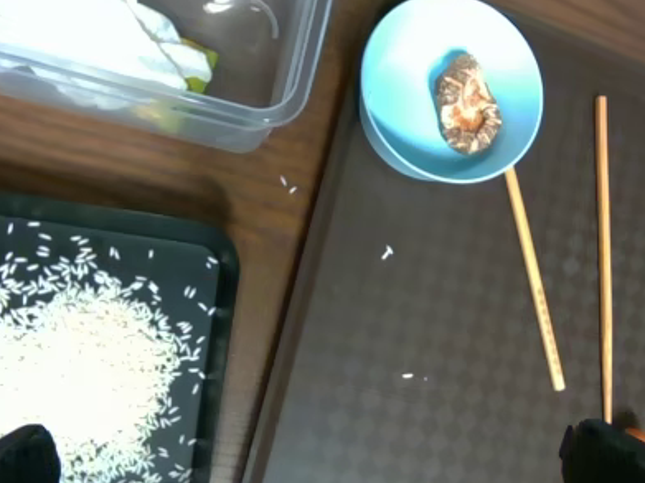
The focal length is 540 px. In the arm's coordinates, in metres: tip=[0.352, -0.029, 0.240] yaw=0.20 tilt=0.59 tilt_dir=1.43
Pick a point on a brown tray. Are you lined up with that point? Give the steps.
Brown tray: at (404, 465)
Where the gripper would land: (223, 350)
Error right in the picture ≈ 0.120 m
Error up in the picture ≈ -0.075 m
Picture right, in the arm's axes = (cos(yaw), sin(yaw)) = (cos(0.20), sin(0.20)) = (0.980, 0.199)
Picture up, in the arm's axes = (-sin(yaw), cos(yaw)) = (-0.199, 0.980)
Move = error right × picture right + error up × picture up = 0.120 × (0.980, 0.199) + (-0.075) × (-0.199, 0.980) = (0.133, -0.050) m
Target = tip + move = (0.352, -0.029) + (0.133, -0.050) = (0.485, -0.079) m
Distance to move = √(0.133² + (-0.050)²) = 0.142 m
Lined up (within 0.02 m)? 0.142 ≥ 0.02, so no
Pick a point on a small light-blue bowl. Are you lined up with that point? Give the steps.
Small light-blue bowl: at (442, 23)
Where the gripper would land: (223, 350)
Error right in the picture ≈ 0.139 m
Error up in the picture ≈ 0.220 m
Picture right, in the arm's axes = (cos(yaw), sin(yaw)) = (cos(0.20), sin(0.20)) = (0.980, 0.199)
Picture up, in the arm's axes = (-sin(yaw), cos(yaw)) = (-0.199, 0.980)
Move = error right × picture right + error up × picture up = 0.139 × (0.980, 0.199) + 0.220 × (-0.199, 0.980) = (0.092, 0.243) m
Target = tip + move = (0.352, -0.029) + (0.092, 0.243) = (0.444, 0.214) m
Distance to move = √(0.092² + 0.243²) = 0.260 m
Lined up (within 0.02 m)? 0.260 ≥ 0.02, so no
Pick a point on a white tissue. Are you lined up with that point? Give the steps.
White tissue: at (75, 18)
Where the gripper would land: (223, 350)
Error right in the picture ≈ -0.085 m
Error up in the picture ≈ 0.178 m
Picture right, in the arm's axes = (cos(yaw), sin(yaw)) = (cos(0.20), sin(0.20)) = (0.980, 0.199)
Picture up, in the arm's axes = (-sin(yaw), cos(yaw)) = (-0.199, 0.980)
Move = error right × picture right + error up × picture up = -0.085 × (0.980, 0.199) + 0.178 × (-0.199, 0.980) = (-0.119, 0.158) m
Target = tip + move = (0.352, -0.029) + (-0.119, 0.158) = (0.233, 0.129) m
Distance to move = √((-0.119)² + 0.158²) = 0.198 m
Lined up (within 0.02 m)? 0.198 ≥ 0.02, so no
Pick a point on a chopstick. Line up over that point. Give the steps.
Chopstick: at (545, 327)
Where the gripper would land: (223, 350)
Error right in the picture ≈ 0.226 m
Error up in the picture ≈ 0.016 m
Picture right, in the arm's axes = (cos(yaw), sin(yaw)) = (cos(0.20), sin(0.20)) = (0.980, 0.199)
Picture up, in the arm's axes = (-sin(yaw), cos(yaw)) = (-0.199, 0.980)
Move = error right × picture right + error up × picture up = 0.226 × (0.980, 0.199) + 0.016 × (-0.199, 0.980) = (0.218, 0.061) m
Target = tip + move = (0.352, -0.029) + (0.218, 0.061) = (0.570, 0.032) m
Distance to move = √(0.218² + 0.061²) = 0.226 m
Lined up already (within 0.02 m)? 0.226 ≥ 0.02, so no
